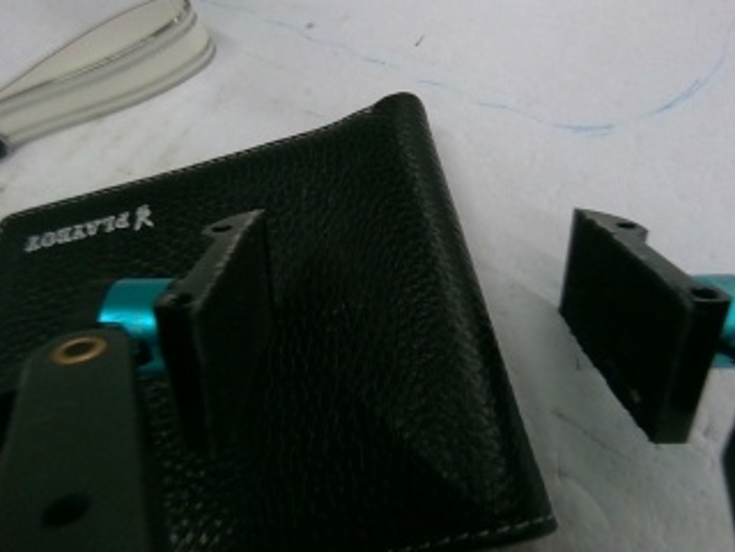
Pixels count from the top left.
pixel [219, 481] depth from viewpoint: 3.2 inches
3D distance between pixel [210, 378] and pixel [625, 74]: 5.0 inches
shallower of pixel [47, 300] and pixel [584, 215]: Pixel [584, 215]
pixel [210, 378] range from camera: 2.6 inches
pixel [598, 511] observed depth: 3.4 inches
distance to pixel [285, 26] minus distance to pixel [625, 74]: 1.4 inches
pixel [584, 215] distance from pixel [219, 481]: 3.0 inches
